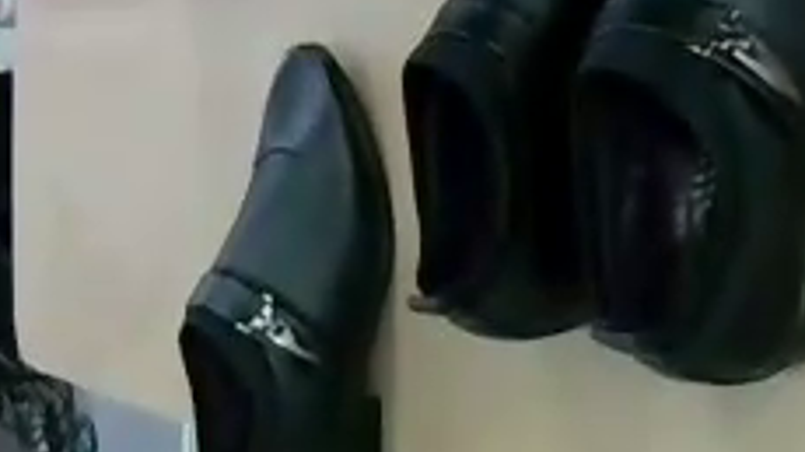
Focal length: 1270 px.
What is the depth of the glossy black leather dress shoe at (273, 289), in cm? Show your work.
Actual size ≈ 10.3 cm
Edge pixels: (201, 285), (386, 296)
Size in pixels = √((386 − 201)² + (296 − 285)²) = 185 px
Depth = focal length × actual size / size in pixels = 1270 × 10.3 / 185 = 70.7 cm
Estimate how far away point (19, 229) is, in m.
1.064
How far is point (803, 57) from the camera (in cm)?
44.3
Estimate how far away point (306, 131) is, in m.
0.684
